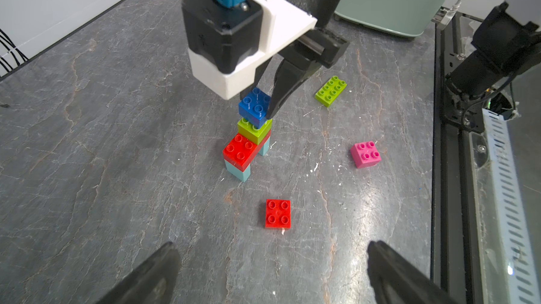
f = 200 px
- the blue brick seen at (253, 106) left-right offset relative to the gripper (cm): 2.1 to the left
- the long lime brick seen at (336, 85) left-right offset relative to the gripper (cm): 11.8 to the right
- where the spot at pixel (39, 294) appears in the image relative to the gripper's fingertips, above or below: below
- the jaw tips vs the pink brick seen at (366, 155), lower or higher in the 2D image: lower
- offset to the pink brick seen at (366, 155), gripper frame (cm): 14.0 to the right, 7.5 down, 19.5 forward
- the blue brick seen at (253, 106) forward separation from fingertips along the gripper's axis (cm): 15.3
